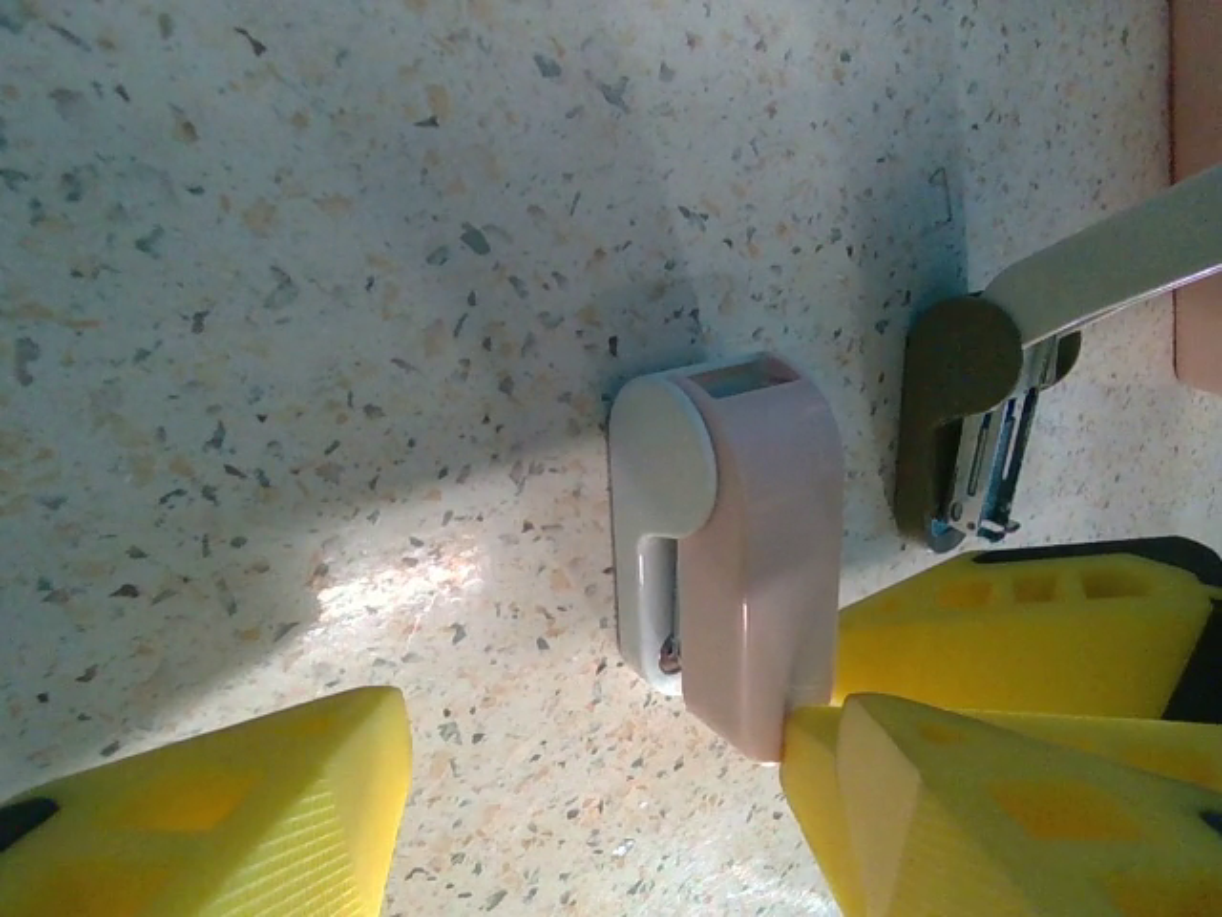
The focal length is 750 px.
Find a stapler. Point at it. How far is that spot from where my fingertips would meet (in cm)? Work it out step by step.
Where the fingertips would meet: at (621, 730), depth ~ 9.3 cm
Stapler: at (982, 354), depth ~ 15.5 cm
Ahead = object depth - fingertip depth = 15.5 - 9.3 = 6.2 cm
Right of the fingertips ~ 7.7 cm
Down from the fingertips ~ -5.6 cm
Straight-line distance = sqrt(ahead**2 + right**2 + down**2) = sqrt(6.2**2 + 7.7**2 + (-5.6)**2) = 11.4 cm
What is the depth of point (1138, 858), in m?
0.056
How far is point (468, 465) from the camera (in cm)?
11.3
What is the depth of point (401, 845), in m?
0.124
